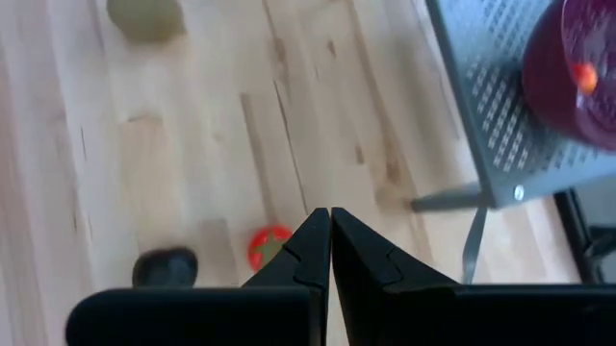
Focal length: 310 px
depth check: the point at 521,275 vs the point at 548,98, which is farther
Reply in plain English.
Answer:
It would be the point at 521,275.
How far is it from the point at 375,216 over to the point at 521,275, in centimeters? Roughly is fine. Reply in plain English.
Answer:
Approximately 22 centimeters.
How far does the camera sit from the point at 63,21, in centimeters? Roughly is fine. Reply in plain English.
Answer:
Maybe 33 centimeters.
